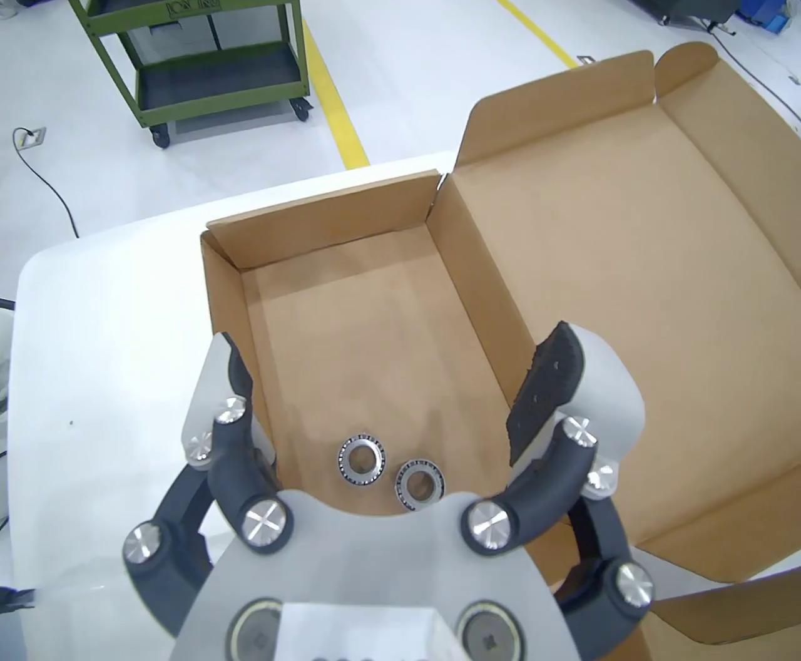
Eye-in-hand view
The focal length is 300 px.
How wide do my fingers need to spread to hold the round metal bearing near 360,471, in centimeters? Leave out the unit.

3.6

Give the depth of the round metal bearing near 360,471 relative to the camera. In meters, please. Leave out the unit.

0.227

